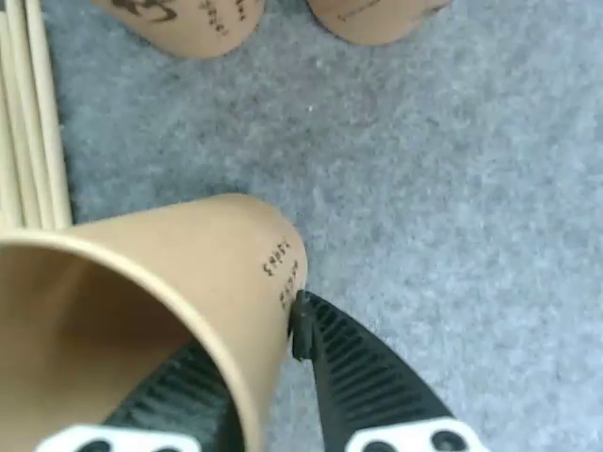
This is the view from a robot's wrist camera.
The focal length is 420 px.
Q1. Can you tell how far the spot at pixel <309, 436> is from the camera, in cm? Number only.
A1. 17.5

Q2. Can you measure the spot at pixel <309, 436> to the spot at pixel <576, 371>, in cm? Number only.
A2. 11.3

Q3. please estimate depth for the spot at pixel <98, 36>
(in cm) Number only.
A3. 16.7

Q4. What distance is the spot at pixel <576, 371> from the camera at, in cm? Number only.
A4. 17.5

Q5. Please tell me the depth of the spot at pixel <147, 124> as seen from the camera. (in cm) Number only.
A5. 16.9

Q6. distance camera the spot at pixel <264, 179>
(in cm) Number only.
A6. 17.0

